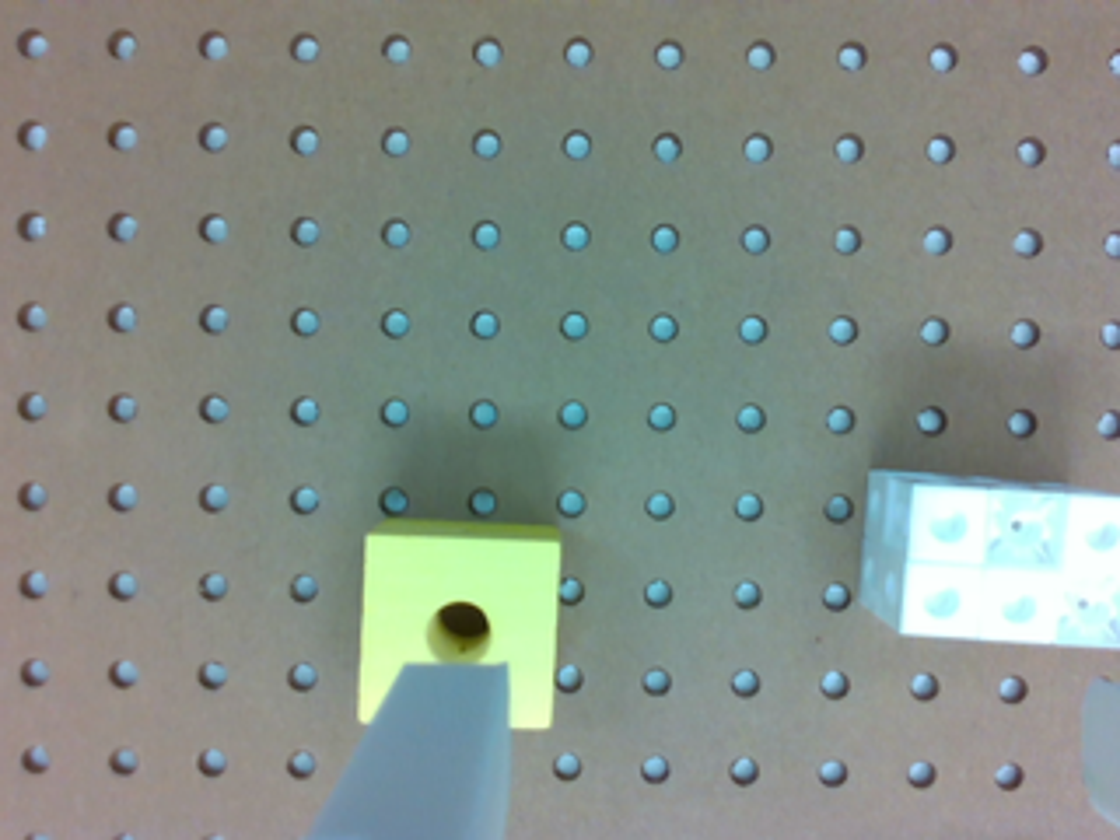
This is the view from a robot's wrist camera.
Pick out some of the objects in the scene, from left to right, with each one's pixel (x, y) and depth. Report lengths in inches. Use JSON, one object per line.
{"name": "yellow block", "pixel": [477, 593], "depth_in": 10.7}
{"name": "white plastic block", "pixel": [957, 558], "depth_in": 10.4}

